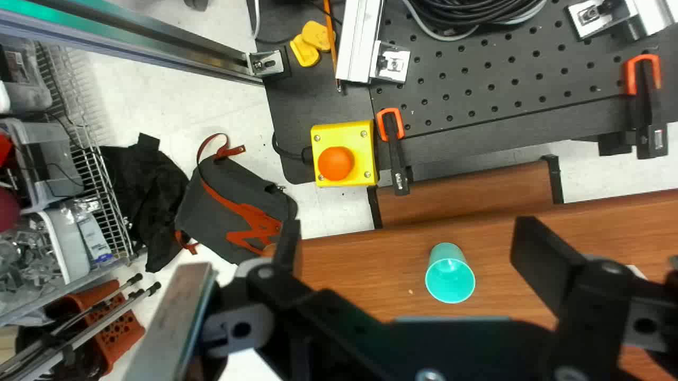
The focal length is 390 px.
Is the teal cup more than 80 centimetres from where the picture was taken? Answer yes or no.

No.

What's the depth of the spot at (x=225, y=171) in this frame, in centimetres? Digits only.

122

